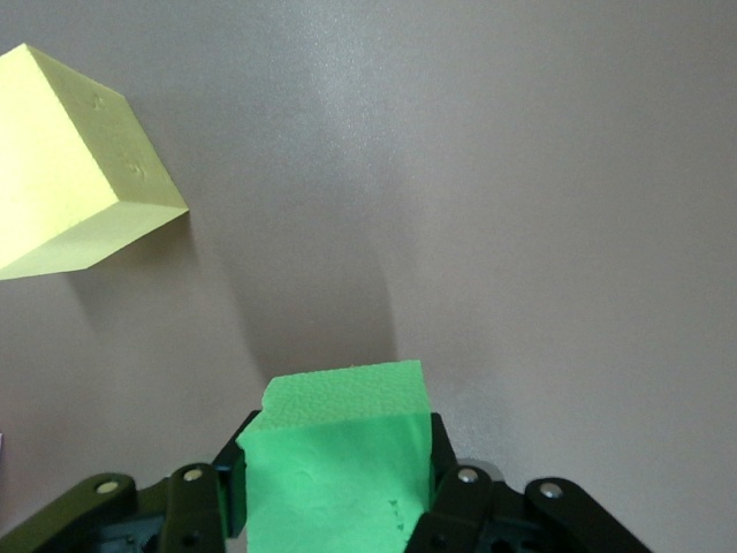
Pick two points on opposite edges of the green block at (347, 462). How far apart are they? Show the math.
Actual size ≈ 5.2 cm
Edges: (246, 473), (429, 454)
Size in the image = √((429 - 246)² + (473 - 454)²) = 184 px
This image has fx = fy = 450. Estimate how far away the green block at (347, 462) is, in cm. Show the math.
Depth = focal length · actual size / size in the image = 450 · 5.2 / 184 = 12.7 cm
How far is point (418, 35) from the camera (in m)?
0.21
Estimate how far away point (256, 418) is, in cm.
13.3
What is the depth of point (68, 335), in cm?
22.2
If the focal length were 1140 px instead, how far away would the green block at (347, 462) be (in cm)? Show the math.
Depth = focal length · actual size / size in the image = 1140 · 5.2 / 184 = 32.2 cm
